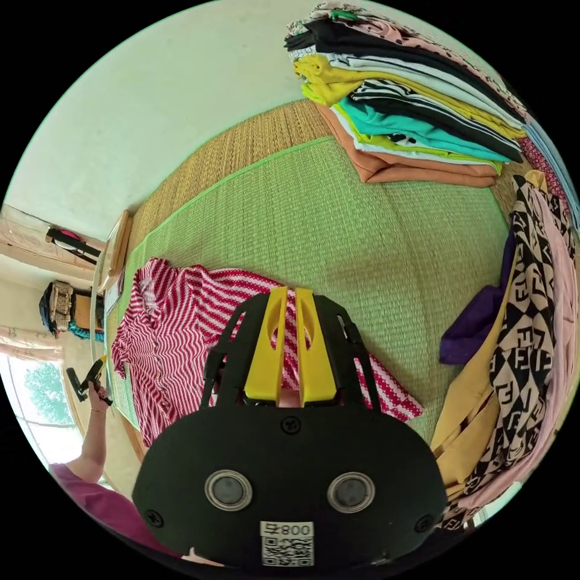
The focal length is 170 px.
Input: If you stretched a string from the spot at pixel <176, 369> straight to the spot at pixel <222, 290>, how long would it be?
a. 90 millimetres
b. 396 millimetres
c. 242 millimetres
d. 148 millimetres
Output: c
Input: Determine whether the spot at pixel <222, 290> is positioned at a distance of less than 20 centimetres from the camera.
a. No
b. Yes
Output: a
